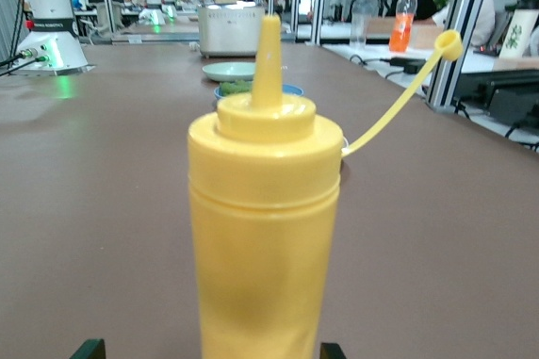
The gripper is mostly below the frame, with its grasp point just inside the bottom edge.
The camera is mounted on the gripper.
Please find the distance between the mustard bottle located at 266,155 and the gripper's fingertips. (in centimetres)
Answer:
9.5 centimetres from the fingertips.
